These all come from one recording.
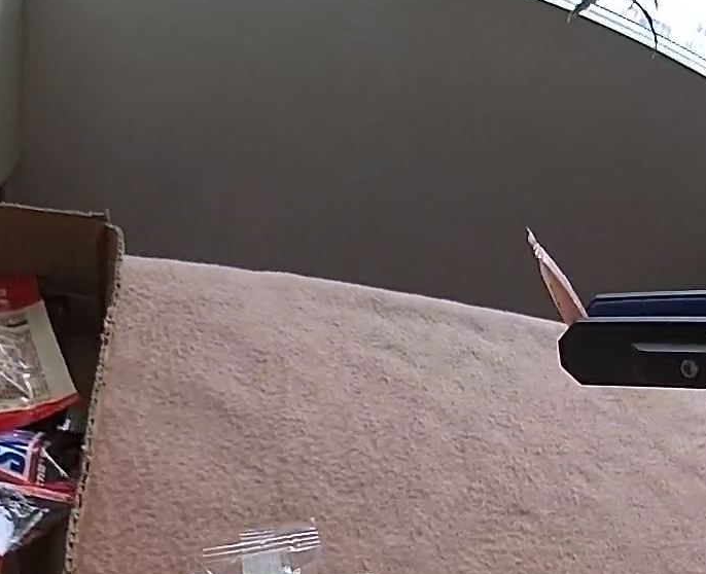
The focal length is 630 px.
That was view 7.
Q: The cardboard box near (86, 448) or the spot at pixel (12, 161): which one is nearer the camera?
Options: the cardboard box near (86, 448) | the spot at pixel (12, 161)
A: the cardboard box near (86, 448)
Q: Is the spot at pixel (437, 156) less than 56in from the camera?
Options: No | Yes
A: Yes
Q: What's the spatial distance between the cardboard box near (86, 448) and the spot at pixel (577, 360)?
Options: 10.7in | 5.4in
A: 5.4in
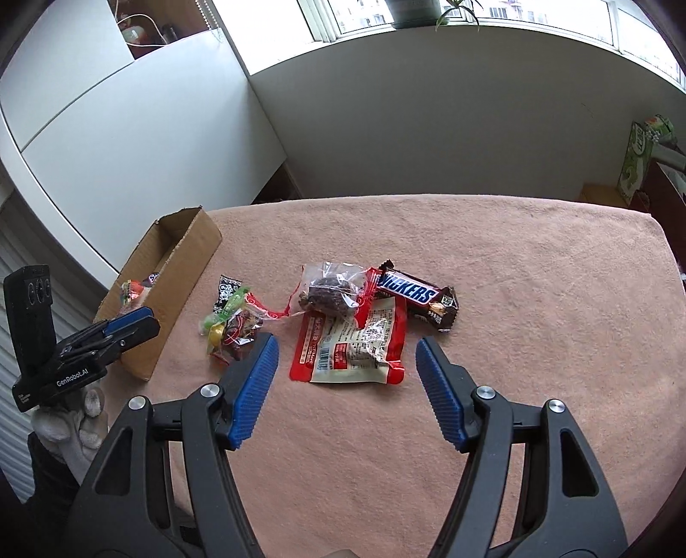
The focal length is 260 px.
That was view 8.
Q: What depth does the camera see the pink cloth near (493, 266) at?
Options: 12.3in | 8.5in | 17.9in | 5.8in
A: 8.5in
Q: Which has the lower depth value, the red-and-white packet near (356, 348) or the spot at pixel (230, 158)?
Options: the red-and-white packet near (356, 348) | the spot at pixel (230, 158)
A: the red-and-white packet near (356, 348)
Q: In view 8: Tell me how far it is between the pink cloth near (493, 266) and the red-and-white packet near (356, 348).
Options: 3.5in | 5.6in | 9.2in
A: 5.6in
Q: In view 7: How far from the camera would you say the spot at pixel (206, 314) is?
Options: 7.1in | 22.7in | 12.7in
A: 12.7in
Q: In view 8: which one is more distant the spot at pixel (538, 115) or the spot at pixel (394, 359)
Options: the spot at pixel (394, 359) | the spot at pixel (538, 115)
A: the spot at pixel (538, 115)
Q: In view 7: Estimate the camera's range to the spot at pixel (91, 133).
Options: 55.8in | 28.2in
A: 28.2in
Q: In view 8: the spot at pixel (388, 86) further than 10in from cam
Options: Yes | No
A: Yes
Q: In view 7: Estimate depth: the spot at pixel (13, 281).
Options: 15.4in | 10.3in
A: 10.3in
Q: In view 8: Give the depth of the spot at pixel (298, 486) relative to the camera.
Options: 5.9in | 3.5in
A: 5.9in
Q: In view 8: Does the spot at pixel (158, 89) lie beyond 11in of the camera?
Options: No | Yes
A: Yes
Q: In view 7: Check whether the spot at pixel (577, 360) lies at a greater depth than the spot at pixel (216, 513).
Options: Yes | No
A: No
